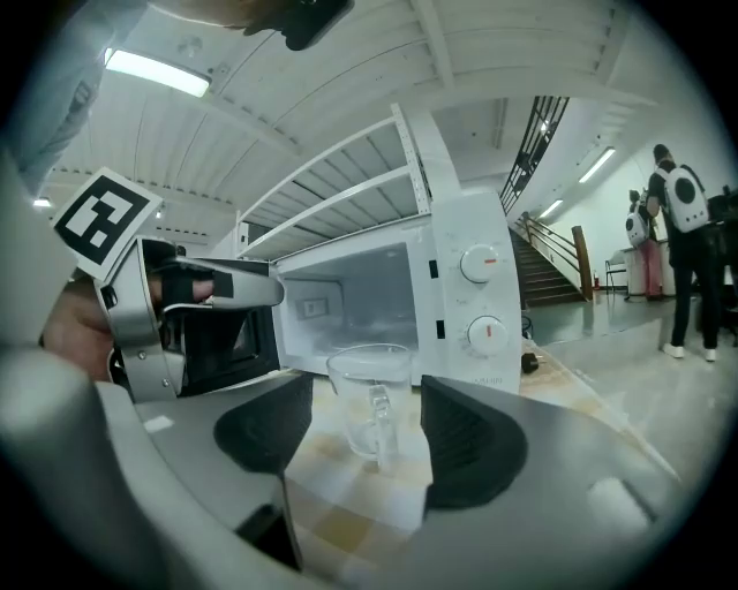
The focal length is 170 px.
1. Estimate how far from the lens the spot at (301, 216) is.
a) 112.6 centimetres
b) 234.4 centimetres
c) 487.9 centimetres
a
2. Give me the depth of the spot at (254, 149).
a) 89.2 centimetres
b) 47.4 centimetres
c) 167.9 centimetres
c
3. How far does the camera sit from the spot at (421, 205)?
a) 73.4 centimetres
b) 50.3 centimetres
a
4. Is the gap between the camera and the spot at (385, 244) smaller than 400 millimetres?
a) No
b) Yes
b
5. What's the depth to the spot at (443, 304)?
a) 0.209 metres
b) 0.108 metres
a
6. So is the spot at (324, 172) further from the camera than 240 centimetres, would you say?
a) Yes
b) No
b
